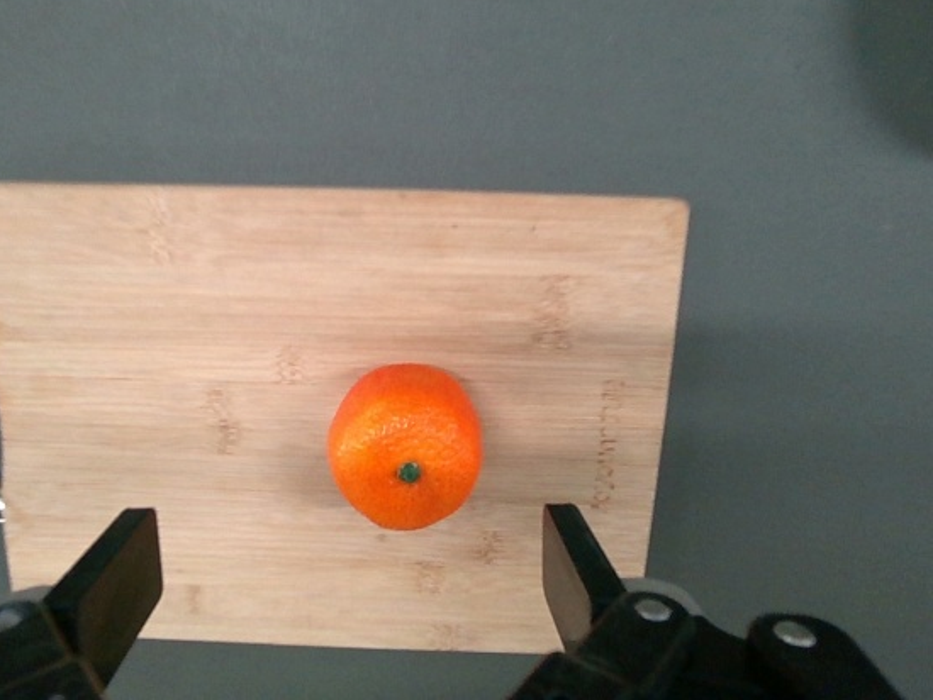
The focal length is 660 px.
Question: Is the wooden cutting board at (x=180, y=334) left or right of the robot hand?
1) right 2) left
Answer: 2

Question: Check whether the orange sits less than 5 cm away from the jaw tips.
1) No 2) Yes
Answer: 1

Question: How far above or below the gripper's pointing line does the wooden cutting board sit in the in-hand camera?
1) up by 3.3 cm 2) down by 3.3 cm
Answer: 1

